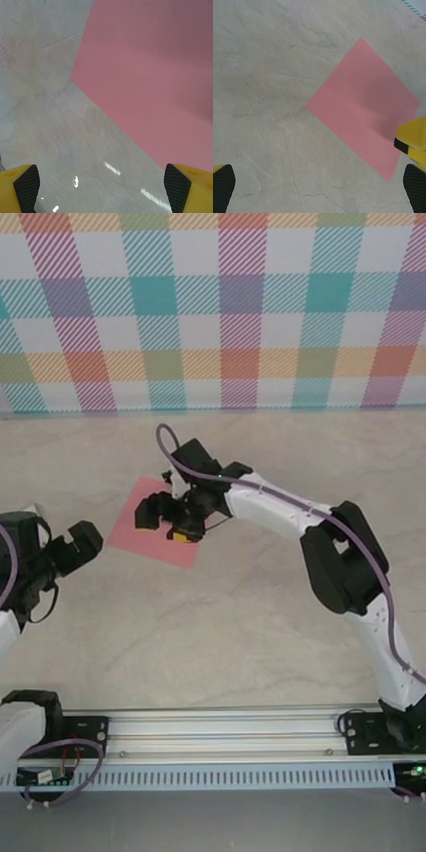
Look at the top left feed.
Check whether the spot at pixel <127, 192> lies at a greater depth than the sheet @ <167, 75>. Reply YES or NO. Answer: YES.
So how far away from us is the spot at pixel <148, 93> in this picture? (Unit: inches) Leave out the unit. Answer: 5.4
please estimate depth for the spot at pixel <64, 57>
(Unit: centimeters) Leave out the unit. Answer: 19.4
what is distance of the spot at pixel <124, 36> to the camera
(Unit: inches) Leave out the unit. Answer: 5.4
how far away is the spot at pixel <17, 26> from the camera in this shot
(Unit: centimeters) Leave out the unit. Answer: 24.7
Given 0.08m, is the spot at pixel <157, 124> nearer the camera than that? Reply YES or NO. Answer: NO.
